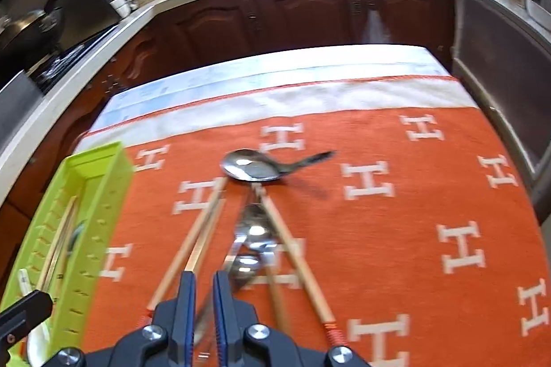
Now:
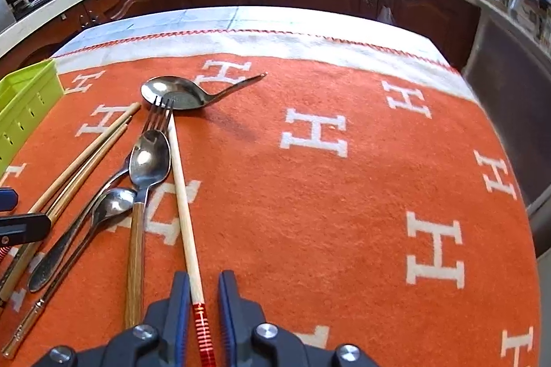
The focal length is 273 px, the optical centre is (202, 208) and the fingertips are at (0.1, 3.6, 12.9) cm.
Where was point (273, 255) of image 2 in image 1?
[365, 278]
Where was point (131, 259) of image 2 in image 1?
[275, 307]
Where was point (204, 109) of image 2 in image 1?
[283, 178]
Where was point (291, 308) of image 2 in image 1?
[382, 307]
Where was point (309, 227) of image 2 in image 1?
[381, 254]
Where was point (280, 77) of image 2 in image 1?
[328, 134]
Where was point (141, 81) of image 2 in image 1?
[214, 155]
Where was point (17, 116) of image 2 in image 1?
[98, 198]
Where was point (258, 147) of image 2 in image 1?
[332, 202]
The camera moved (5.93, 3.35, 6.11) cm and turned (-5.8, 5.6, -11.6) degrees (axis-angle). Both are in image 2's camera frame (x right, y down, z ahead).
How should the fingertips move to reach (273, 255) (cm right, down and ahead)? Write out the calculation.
In image 1: (365, 278)
Lens distortion: too large to triangulate
Depth ≈ 13.3 cm
Right of the camera ≈ 3.6 cm
Down from the camera ≈ 2.4 cm
From the fingertips = (right, down, depth) − fingertips = (3.6, 2.4, 13.3) − (0.1, 3.6, 12.9) = (3.5, -1.2, 0.4) cm
Would closing now pinch that exact spot? maybe
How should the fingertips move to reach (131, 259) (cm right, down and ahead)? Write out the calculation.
In image 1: (275, 307)
Lens distortion: too large to triangulate
Depth ≈ 13.9 cm
Right of the camera ≈ -3.8 cm
Down from the camera ≈ 2.7 cm
From the fingertips = (right, down, depth) − fingertips = (-3.8, 2.7, 13.9) − (0.1, 3.6, 12.9) = (-3.9, -0.9, 1.0) cm
Would closing now pinch that exact spot? maybe
